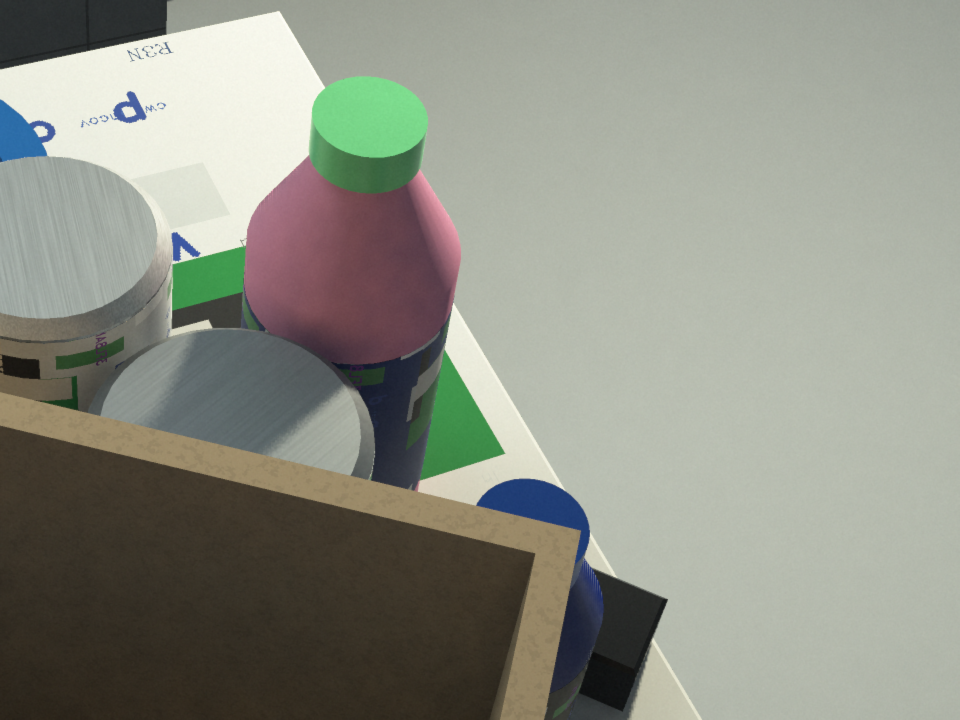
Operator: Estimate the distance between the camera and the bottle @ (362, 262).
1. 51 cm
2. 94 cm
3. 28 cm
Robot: 1
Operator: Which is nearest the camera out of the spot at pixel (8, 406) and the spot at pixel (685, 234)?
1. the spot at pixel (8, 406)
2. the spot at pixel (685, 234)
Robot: 1
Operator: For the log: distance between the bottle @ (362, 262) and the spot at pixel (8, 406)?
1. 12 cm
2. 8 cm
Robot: 1
